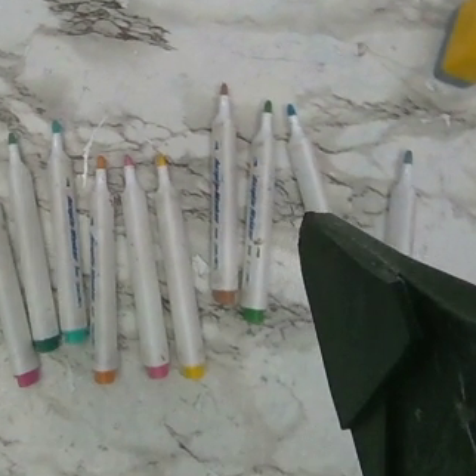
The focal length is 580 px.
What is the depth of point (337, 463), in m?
0.281
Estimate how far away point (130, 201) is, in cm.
29.7
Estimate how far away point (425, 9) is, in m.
0.317
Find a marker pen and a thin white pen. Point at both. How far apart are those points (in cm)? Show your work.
Marker pen: pixel (182, 291), depth ≈ 28.5 cm
Thin white pen: pixel (153, 334), depth ≈ 28.2 cm
Gap in the image plane ≈ 2.5 cm
Depth gap = 28.5 - 28.2 = 0.3 cm
Total distance = √(gap in the image plane² + depth gap²) = √(2.5² + 0.3²) = 2.5 cm
